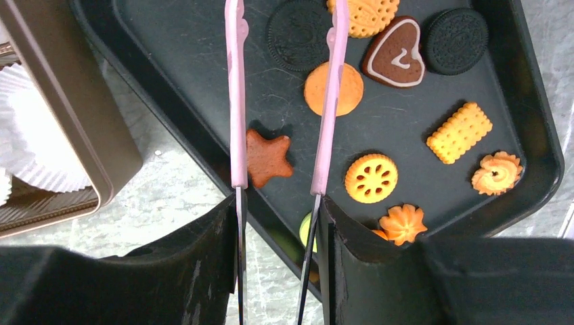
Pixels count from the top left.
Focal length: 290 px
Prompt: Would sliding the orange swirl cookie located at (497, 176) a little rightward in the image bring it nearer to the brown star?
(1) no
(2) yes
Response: 1

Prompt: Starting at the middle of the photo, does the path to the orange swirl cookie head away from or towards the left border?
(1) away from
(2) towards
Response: 1

